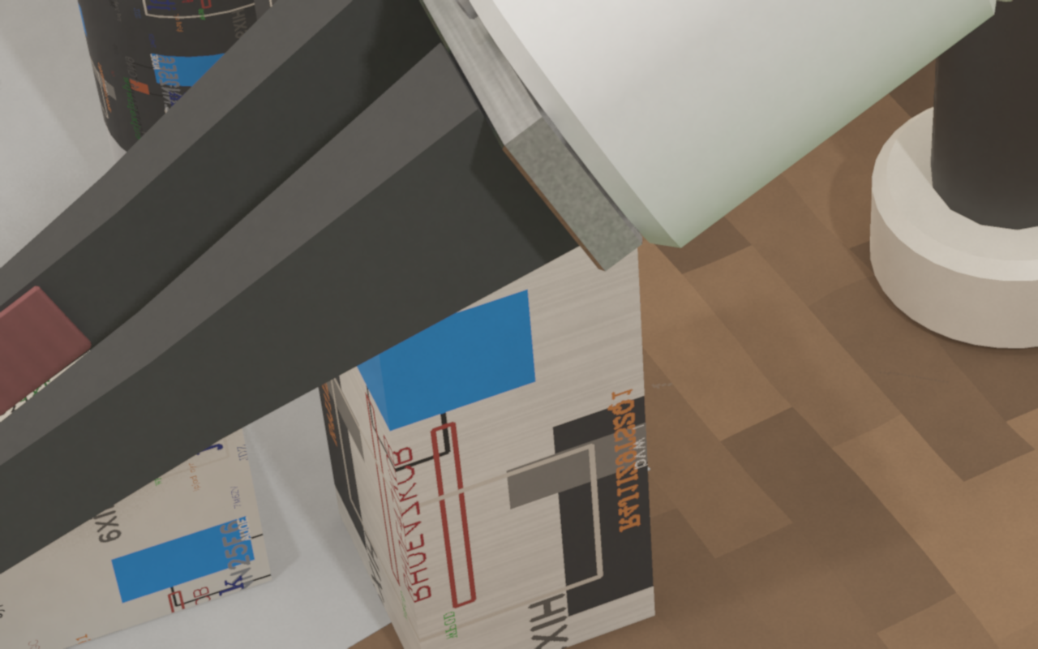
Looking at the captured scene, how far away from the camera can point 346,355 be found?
0.330m

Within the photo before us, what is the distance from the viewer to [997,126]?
0.785 meters

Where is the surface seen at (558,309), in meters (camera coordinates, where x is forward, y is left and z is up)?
(0.672, -0.009, 0.004)

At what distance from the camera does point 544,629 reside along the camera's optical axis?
751mm

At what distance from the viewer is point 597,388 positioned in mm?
696

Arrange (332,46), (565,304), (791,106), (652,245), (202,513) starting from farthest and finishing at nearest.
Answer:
(652,245), (202,513), (565,304), (332,46), (791,106)

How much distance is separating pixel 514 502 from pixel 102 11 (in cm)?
19.9

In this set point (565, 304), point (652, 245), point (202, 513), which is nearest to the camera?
point (565, 304)

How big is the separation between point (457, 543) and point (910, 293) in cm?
18.0

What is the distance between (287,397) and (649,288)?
0.525 m

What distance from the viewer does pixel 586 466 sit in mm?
714

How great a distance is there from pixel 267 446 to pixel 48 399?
0.480 meters

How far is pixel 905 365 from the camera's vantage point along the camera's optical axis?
2.705ft

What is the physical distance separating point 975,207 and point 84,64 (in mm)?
305

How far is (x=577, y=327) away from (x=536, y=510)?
0.200ft

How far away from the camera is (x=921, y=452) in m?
0.801

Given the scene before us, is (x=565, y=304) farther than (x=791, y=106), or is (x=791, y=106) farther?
(x=565, y=304)

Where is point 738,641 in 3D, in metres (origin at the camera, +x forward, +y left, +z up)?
(0.759, -0.058, -0.083)

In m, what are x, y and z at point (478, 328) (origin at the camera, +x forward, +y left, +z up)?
(0.666, 0.009, -0.001)

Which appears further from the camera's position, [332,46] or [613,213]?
[332,46]

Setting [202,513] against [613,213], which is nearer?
[613,213]

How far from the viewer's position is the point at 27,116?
92.4 centimetres

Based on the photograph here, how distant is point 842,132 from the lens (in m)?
0.895
